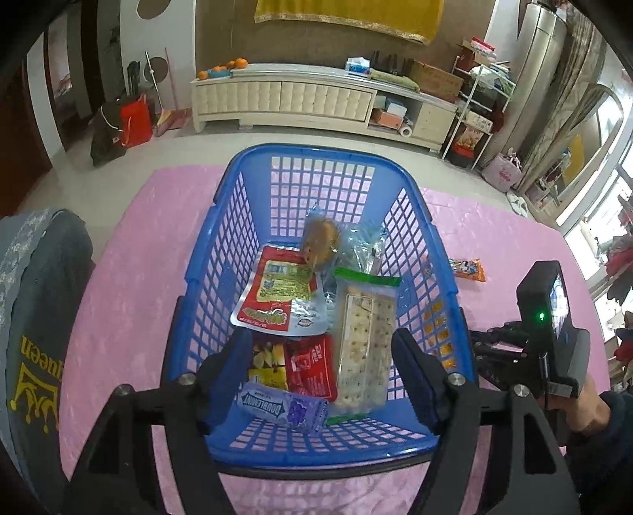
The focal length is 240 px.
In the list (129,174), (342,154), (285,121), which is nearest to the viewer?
(342,154)

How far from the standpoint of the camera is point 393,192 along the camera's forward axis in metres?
0.24

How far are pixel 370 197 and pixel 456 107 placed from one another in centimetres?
158.9

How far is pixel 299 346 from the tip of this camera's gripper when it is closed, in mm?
77

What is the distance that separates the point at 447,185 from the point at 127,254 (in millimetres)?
1559

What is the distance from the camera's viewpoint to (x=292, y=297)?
0.770ft

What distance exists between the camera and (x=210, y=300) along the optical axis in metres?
0.15

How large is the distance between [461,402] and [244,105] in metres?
1.60

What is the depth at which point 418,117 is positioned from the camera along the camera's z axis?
4.201 ft

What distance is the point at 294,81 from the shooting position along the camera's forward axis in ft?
3.56

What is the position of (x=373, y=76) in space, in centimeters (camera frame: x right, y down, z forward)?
(31.3, -112.3, 108.6)

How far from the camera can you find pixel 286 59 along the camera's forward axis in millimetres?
1193

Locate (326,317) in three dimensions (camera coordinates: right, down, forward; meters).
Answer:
(0.005, 0.045, 0.208)

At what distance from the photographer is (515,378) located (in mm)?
139

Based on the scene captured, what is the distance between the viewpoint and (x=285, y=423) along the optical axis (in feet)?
0.47

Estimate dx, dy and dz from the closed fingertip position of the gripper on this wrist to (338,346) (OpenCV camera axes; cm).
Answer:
(1.4, 2.8, 5.4)

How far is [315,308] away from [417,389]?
0.15 metres

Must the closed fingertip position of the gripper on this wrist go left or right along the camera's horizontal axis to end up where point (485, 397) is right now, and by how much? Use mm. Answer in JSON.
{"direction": "right", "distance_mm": 57}

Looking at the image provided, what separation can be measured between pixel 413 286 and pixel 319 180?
0.486 feet

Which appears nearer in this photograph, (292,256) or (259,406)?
(259,406)

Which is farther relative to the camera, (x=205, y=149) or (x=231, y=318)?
(x=205, y=149)

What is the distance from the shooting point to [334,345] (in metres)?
0.19

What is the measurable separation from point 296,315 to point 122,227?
1.068 feet

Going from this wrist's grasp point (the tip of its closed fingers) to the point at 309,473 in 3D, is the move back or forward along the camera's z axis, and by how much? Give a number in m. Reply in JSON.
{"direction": "back", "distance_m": 0.048}

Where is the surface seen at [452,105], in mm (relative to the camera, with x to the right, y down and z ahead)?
(868, -1061, 1168)

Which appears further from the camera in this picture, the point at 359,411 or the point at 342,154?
the point at 342,154

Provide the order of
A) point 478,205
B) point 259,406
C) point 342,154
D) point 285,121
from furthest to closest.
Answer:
point 285,121 → point 478,205 → point 342,154 → point 259,406
